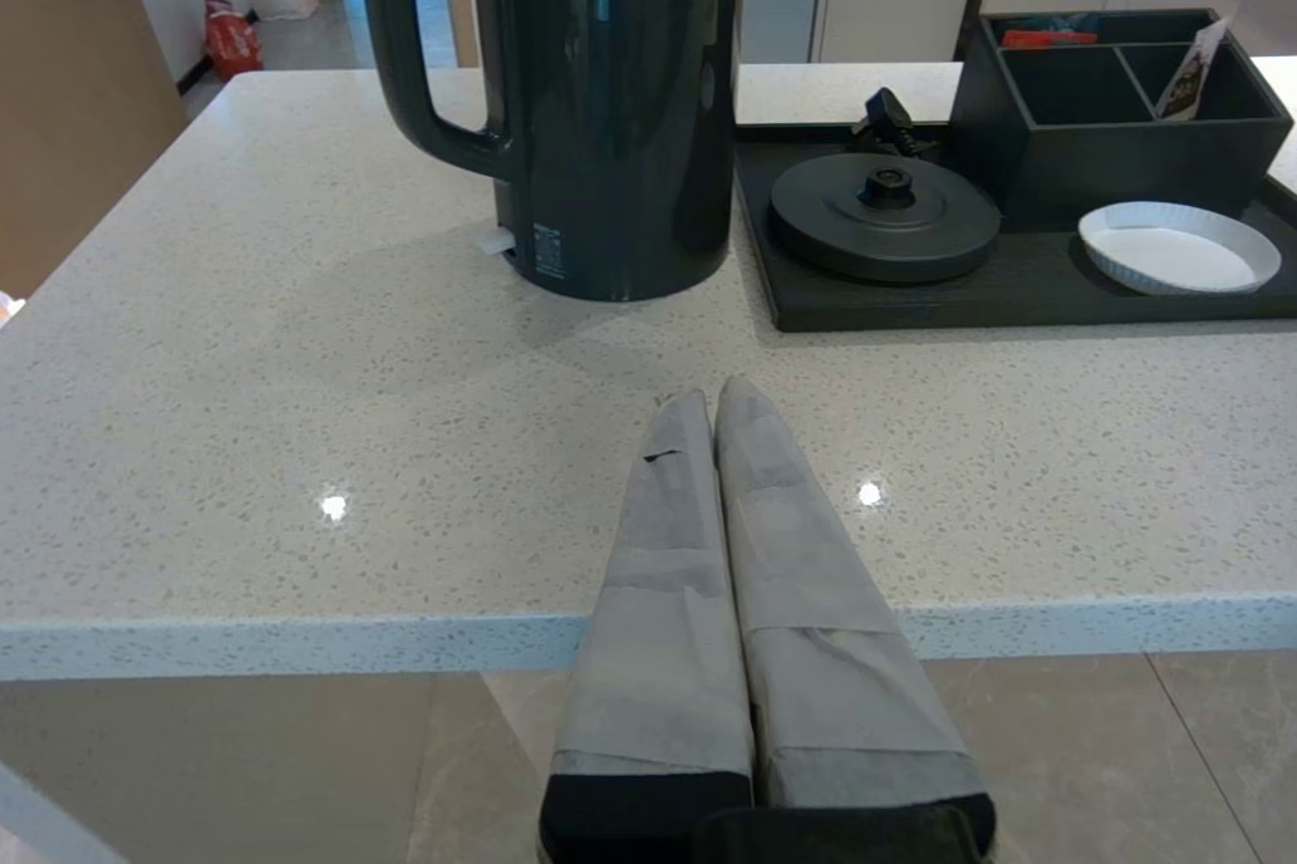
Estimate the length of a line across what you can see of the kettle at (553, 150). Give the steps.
Actual size ≈ 16.7 cm
Edge pixels: (421, 150), (732, 150)
Size in pixels = 732 - 421 = 311 px
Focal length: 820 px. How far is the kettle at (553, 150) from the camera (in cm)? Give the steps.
Distance from the camera = focal length × actual size / size in pixels = 820 × 16.7 / 311 = 44.0 cm
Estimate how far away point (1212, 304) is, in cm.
44.3
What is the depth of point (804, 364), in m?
0.424
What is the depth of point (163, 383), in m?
0.413
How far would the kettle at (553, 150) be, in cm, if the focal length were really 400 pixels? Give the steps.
Distance from the camera = focal length × actual size / size in pixels = 400 × 16.7 / 311 = 21.5 cm
